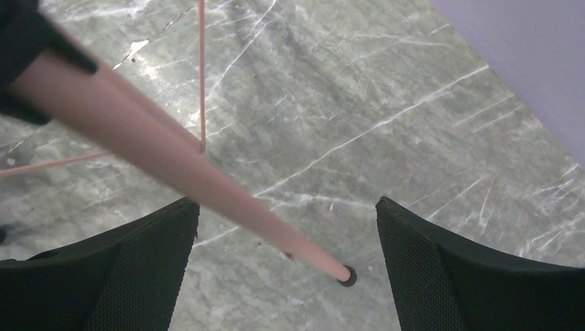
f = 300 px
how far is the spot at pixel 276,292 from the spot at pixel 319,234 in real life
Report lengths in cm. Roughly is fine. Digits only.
7

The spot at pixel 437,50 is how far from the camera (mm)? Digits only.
347

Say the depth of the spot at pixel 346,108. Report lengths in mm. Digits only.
328

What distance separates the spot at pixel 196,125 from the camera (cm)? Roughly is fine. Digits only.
31

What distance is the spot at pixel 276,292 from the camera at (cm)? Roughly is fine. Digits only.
30

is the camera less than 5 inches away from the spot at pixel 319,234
no

